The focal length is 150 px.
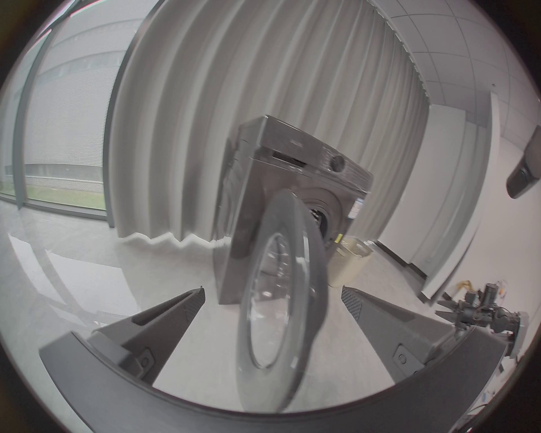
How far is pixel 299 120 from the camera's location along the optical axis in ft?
2.70

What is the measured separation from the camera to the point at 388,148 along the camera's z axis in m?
1.29

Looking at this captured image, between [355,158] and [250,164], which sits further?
[355,158]

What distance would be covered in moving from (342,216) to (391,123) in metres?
1.52

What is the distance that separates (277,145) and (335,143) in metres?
0.91

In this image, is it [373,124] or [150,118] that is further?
[373,124]

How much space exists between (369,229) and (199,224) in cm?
226.3

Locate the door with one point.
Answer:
[282,299]

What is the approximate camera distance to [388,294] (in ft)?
3.65

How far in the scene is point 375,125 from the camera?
42.41 inches

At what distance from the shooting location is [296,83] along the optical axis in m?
0.73

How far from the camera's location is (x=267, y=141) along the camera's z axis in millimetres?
358

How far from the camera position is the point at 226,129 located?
717 millimetres

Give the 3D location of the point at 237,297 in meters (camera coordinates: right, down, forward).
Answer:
(-0.156, 0.403, 0.655)

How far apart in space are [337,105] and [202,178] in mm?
1115

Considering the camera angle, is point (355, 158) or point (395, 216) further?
point (395, 216)

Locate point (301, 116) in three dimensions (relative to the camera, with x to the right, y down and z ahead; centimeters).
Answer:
(20.4, -64.0, 81.1)

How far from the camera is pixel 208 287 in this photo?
0.73m
